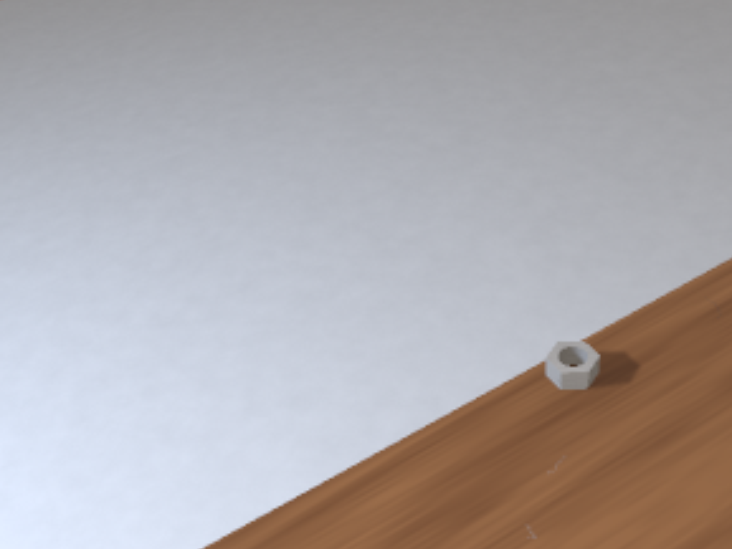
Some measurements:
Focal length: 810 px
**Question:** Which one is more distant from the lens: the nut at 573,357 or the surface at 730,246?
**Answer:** the surface at 730,246

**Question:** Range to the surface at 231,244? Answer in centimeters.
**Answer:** about 216cm

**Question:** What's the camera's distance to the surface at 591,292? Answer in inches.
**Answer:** about 71in

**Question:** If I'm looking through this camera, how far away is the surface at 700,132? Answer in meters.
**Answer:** about 2.29m

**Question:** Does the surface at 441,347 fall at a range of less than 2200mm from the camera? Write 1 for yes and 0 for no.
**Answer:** 1

